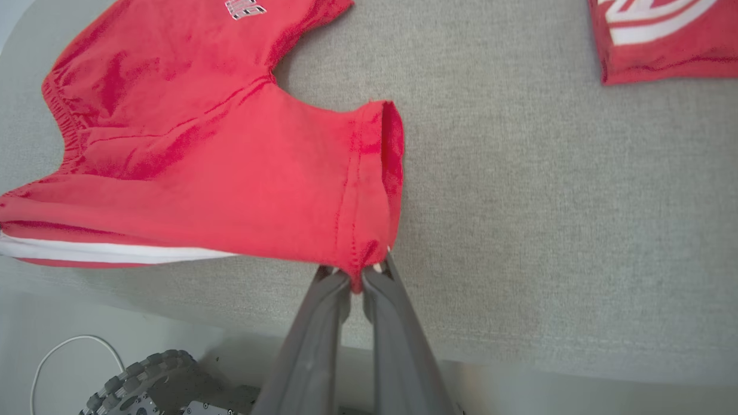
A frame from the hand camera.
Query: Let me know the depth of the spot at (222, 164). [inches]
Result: Approx. 8.4 inches
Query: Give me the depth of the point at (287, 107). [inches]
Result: Approx. 8.3 inches
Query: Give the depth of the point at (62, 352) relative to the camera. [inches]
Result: Approx. 11.9 inches
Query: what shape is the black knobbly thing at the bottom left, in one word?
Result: round
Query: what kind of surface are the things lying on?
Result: they're on a grey surface that looks covered in woven cloth.
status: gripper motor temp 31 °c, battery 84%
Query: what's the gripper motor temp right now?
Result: the gripper motor is at 31 °c.
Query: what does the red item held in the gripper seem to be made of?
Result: soft fabric
